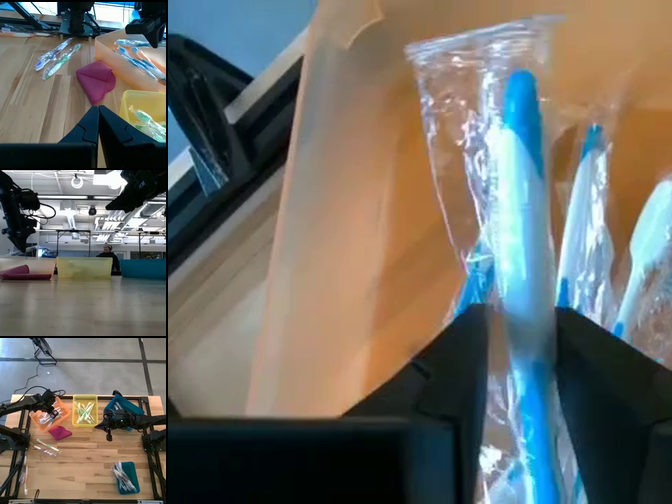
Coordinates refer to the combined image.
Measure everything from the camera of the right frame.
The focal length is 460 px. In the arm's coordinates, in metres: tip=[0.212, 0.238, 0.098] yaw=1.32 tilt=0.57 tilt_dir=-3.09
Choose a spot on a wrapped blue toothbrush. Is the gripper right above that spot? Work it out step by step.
Wrapped blue toothbrush: at (521, 329)
Where the gripper would land: (520, 334)
Offset right in the picture ≈ 0.001 m
Offset up in the picture ≈ 0.000 m
Picture right, in the arm's axes = (cos(yaw), sin(yaw)) = (cos(1.32), sin(1.32)) = (0.248, 0.969)
Picture up, in the arm's axes = (-sin(yaw), cos(yaw)) = (-0.969, 0.248)
Move = offset right * picture right + offset up * picture up = 0.001 * (0.248, 0.969) + 0.000 * (-0.969, 0.248) = (0.000, 0.001) m
New position = tip + move = (0.212, 0.238) + (0.000, 0.001) = (0.212, 0.239) m
Length of the move = sqrt(0.000^2 + 0.001^2) = 0.001 m
Lined up (within 0.02 m)? 0.001 < 0.02, so yes
